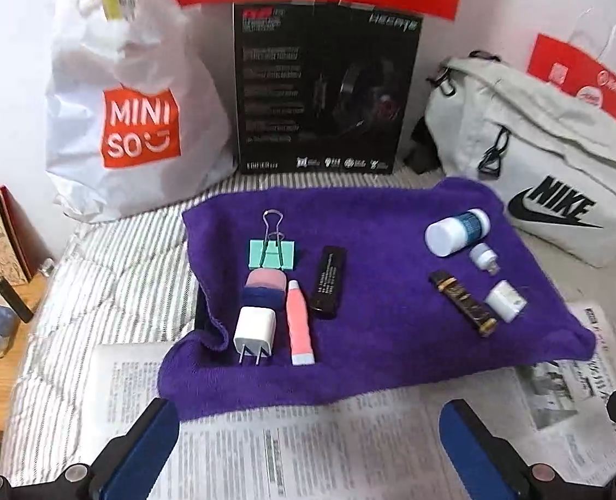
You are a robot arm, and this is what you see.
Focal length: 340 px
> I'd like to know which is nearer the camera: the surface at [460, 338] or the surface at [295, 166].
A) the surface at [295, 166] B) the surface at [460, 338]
B) the surface at [460, 338]
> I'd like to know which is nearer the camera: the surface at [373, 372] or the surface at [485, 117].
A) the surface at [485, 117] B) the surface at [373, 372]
B) the surface at [373, 372]
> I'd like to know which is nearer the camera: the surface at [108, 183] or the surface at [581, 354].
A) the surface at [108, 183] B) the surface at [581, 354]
B) the surface at [581, 354]
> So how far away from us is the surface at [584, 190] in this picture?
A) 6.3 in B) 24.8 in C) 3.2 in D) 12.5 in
D) 12.5 in
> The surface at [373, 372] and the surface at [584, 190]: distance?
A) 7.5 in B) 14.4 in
B) 14.4 in
